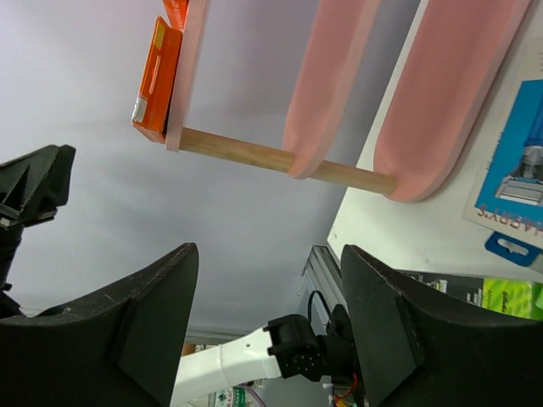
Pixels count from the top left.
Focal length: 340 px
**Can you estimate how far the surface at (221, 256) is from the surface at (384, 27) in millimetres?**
I get 584 millimetres.

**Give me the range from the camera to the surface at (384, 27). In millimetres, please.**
Around 631 millimetres.

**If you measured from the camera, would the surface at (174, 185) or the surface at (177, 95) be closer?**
The surface at (177, 95) is closer to the camera.

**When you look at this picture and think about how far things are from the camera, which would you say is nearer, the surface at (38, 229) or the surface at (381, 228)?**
The surface at (381, 228) is the nearer one.

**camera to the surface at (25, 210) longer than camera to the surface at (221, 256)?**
Nope.

